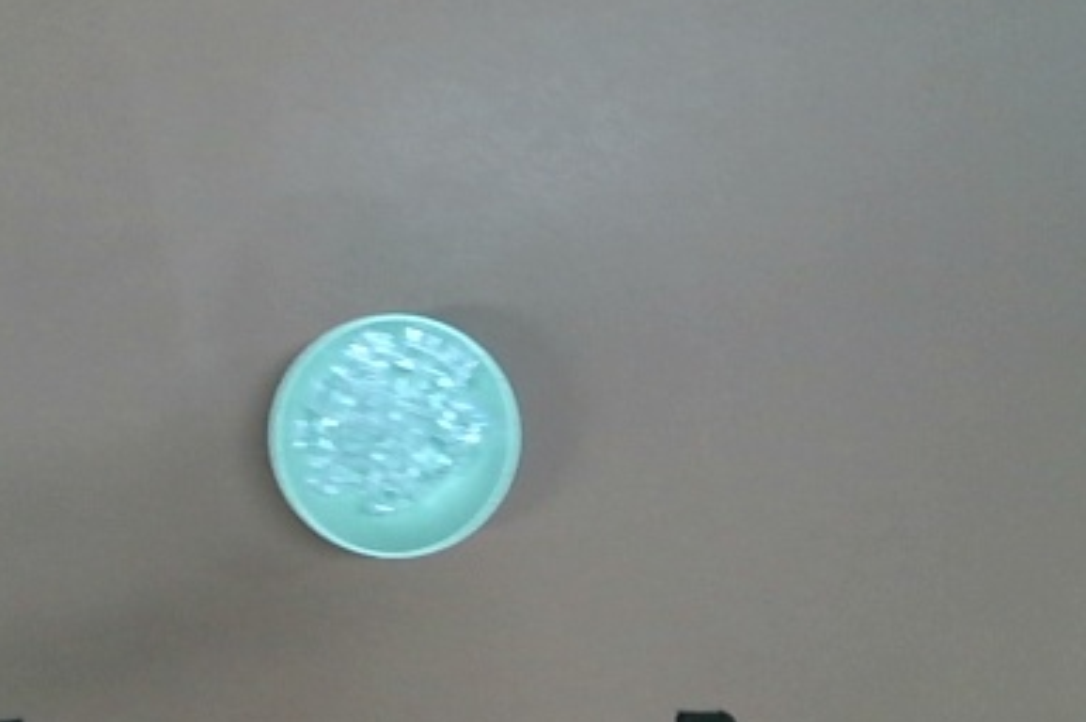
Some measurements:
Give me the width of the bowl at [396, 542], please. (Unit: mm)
139 mm
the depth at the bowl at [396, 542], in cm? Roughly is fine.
62 cm
